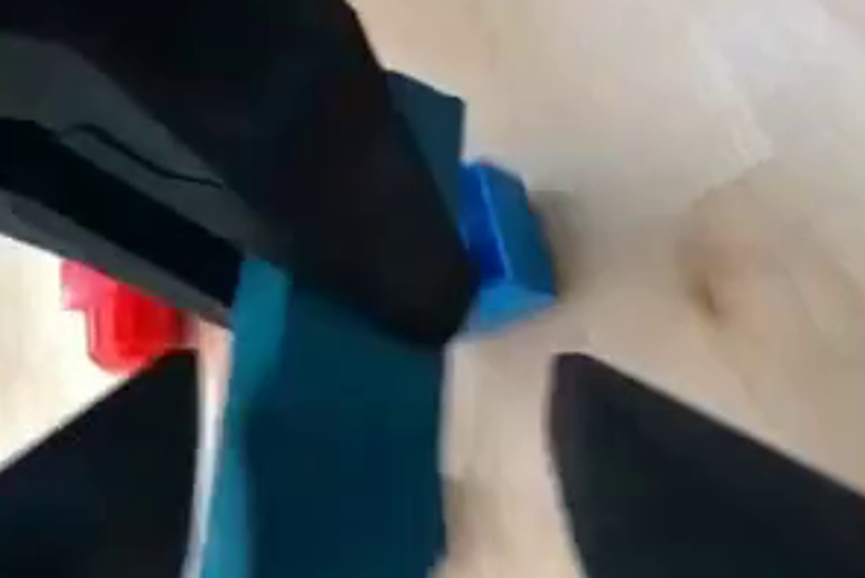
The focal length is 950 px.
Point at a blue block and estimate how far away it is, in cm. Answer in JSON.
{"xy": [499, 221], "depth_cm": 20.7}
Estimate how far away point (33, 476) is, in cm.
7.3
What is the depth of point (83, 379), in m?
0.342
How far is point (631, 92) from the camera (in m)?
0.216
